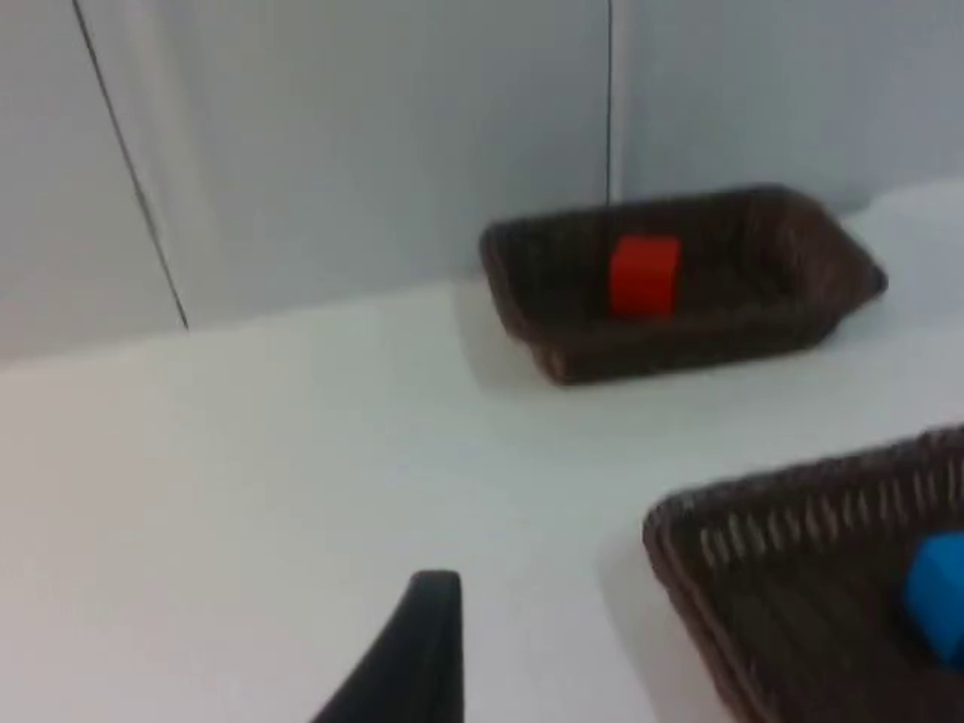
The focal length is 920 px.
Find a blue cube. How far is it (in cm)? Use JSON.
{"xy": [936, 580], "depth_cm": 48.9}
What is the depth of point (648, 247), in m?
0.750
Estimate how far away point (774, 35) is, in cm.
80.3
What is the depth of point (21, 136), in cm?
69.0
